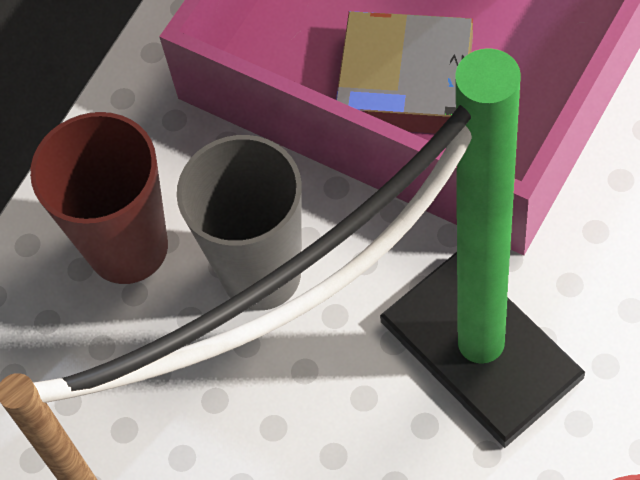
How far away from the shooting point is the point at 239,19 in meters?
1.077

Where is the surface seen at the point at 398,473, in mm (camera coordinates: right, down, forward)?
(47, 139, 932)

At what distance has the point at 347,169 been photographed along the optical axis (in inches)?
40.09

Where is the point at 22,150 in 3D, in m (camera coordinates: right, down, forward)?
(-0.249, -0.075, 1.312)

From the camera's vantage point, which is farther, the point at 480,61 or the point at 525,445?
the point at 525,445

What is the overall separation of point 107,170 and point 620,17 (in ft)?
1.097

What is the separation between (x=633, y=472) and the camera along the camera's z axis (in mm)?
921

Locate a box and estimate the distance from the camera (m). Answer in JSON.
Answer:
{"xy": [403, 67], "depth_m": 1.027}

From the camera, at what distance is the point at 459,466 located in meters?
0.931

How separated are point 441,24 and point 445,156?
34.0 cm

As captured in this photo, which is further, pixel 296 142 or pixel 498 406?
pixel 296 142

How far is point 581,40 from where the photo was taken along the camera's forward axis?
105.5cm

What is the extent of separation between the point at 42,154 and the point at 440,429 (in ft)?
0.950

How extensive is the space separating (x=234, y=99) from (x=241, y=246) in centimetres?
16.6

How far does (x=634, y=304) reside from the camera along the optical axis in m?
0.969

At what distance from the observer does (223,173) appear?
0.936 m

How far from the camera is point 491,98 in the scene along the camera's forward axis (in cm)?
68.0

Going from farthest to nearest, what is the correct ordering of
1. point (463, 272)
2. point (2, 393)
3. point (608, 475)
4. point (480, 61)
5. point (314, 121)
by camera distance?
point (314, 121)
point (608, 475)
point (463, 272)
point (480, 61)
point (2, 393)
